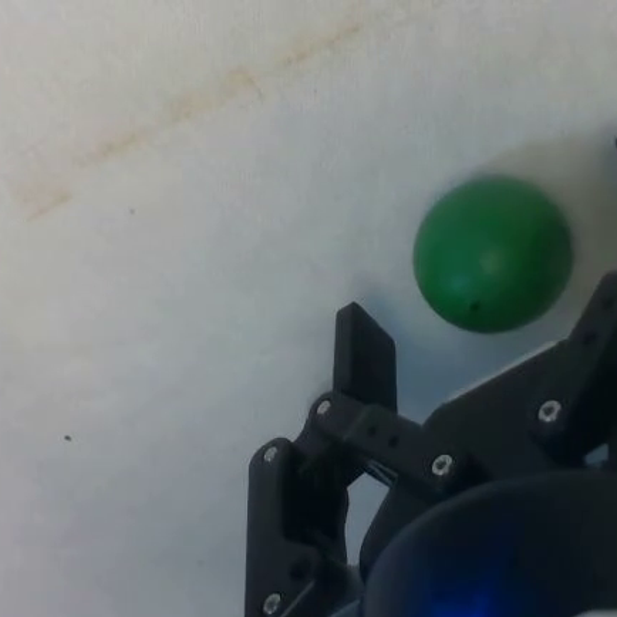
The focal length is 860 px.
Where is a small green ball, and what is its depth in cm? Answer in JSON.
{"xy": [494, 259], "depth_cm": 21.8}
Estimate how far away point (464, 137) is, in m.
0.239
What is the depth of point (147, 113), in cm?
25.5
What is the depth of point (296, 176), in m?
0.258
